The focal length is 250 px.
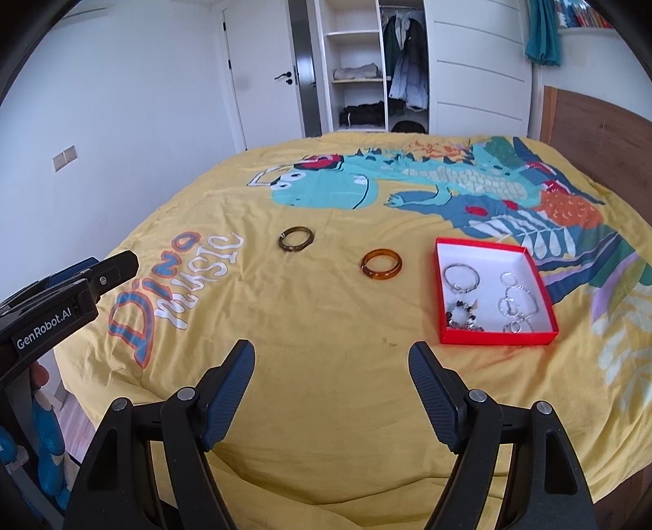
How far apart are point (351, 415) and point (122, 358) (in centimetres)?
39.8

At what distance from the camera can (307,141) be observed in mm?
1184

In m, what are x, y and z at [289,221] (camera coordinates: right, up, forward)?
(-0.101, 0.136, 0.590)

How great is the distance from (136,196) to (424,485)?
2.00 meters

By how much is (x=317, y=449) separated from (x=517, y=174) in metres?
1.03

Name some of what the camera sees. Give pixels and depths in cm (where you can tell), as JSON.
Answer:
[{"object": "yellow bedspread", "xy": [318, 318], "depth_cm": 37.9}, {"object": "dark olive bangle", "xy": [296, 239]}, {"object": "amber bangle", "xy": [382, 264]}, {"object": "red shallow box", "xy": [439, 294], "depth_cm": 36.6}]

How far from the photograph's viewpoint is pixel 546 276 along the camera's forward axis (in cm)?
36.6

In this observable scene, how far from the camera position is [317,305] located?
1.311 ft

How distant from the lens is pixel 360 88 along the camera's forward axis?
1.50m

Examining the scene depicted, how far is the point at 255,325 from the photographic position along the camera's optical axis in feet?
1.24

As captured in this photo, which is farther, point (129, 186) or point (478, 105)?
point (129, 186)

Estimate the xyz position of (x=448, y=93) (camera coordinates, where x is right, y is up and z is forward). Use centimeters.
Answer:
(72.8, 115.0, 112.6)

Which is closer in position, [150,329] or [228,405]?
[228,405]

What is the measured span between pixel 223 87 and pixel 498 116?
2.40 metres

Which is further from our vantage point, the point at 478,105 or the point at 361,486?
the point at 478,105

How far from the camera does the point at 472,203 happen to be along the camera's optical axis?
0.58 m

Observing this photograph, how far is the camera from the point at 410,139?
1073mm

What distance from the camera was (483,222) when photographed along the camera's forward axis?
51.3 centimetres
